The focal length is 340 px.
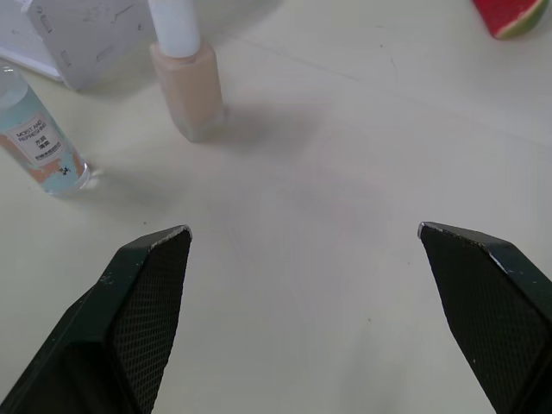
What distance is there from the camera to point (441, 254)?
0.296ft

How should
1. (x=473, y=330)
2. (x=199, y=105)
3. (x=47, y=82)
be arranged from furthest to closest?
1. (x=47, y=82)
2. (x=199, y=105)
3. (x=473, y=330)

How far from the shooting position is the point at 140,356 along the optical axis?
0.064 m

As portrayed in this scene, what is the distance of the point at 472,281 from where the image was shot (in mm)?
76

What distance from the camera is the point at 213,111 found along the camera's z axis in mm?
242

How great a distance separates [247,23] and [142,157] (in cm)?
17.8

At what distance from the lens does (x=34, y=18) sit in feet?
0.746

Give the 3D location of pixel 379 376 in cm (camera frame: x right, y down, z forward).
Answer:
(4.4, 7.3, 14.2)

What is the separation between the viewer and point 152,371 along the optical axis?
0.069m

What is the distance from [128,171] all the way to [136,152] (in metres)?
0.017

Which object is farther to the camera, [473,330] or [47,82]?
[47,82]

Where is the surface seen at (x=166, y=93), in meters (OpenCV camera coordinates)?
(-0.073, -0.074, 0.223)

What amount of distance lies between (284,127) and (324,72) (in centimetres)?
7.2

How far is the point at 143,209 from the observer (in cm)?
21.1

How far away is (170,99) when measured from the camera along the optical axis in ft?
0.738

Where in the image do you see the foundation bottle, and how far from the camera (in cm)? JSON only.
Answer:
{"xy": [182, 72], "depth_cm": 20.5}

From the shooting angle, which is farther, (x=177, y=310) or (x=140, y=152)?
(x=140, y=152)

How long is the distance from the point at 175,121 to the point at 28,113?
8.9 centimetres
